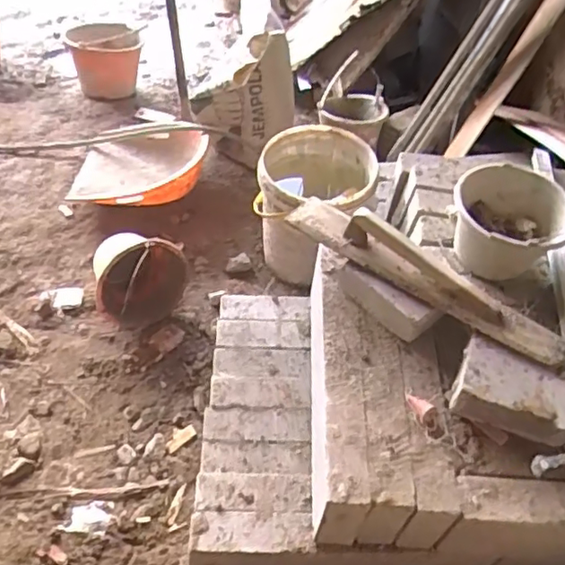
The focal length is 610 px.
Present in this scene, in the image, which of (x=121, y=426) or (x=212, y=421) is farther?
(x=121, y=426)

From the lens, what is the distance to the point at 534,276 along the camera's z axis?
52.62 inches

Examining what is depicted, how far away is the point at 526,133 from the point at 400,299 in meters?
1.011

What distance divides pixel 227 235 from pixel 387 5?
3.028 ft

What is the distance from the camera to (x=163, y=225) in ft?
6.239

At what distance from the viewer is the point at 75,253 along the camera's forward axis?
177.7cm

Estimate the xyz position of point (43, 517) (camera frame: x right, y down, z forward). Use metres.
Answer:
(-0.498, 0.488, 1.279)

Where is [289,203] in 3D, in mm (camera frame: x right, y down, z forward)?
(17, -198, 1527)

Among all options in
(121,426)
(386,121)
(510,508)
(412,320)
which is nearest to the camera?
(510,508)

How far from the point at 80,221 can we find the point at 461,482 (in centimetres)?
134.0

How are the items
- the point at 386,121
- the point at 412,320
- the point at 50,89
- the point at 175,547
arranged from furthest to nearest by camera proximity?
the point at 50,89, the point at 386,121, the point at 175,547, the point at 412,320

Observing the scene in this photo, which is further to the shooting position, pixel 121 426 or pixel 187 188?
pixel 187 188

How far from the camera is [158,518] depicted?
1.322m

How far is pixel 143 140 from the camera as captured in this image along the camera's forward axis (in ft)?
6.715

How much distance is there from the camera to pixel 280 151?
1.671 m

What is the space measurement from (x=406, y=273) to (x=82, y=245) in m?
1.038

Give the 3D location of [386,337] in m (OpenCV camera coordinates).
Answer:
(0.202, 0.107, 1.191)

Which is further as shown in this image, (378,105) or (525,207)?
(378,105)

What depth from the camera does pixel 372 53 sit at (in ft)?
7.044

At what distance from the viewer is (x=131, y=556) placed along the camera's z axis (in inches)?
49.90

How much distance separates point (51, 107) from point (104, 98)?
0.649 ft

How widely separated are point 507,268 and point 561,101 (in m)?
0.886

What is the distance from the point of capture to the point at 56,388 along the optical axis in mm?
1503
